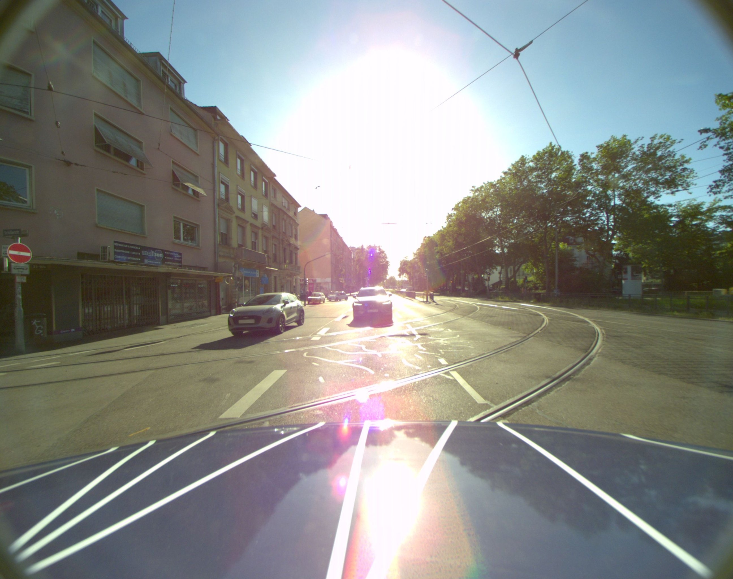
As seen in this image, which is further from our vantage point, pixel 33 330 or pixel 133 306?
pixel 133 306

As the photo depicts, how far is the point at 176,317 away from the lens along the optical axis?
1470cm

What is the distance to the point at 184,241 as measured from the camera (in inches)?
713

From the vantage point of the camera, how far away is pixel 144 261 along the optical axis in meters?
11.3

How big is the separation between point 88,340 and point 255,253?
13.9 metres

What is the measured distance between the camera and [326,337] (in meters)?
8.85

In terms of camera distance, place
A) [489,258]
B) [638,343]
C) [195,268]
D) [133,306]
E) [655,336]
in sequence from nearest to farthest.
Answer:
[638,343] → [655,336] → [133,306] → [195,268] → [489,258]

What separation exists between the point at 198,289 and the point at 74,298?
21.9 ft

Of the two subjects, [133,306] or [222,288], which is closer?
[133,306]

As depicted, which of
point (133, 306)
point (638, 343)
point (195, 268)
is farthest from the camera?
point (195, 268)

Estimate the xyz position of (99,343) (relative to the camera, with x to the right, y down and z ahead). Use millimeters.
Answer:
(-10085, 1925, 9653)

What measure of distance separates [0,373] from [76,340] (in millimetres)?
4773

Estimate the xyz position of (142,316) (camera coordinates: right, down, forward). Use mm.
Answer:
(-12542, 1340, 14355)

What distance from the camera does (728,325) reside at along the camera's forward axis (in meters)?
9.25

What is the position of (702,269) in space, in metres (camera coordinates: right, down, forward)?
(48.05, -3.31, 36.93)

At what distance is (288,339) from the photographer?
8.55m

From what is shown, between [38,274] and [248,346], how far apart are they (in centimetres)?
841

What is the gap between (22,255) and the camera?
7.60 metres

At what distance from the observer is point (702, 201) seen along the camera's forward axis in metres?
37.0

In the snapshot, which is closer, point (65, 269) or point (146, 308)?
point (65, 269)

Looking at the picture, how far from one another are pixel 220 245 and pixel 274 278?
10074mm

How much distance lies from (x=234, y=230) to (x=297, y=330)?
14059 mm

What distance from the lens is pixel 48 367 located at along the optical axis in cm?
629
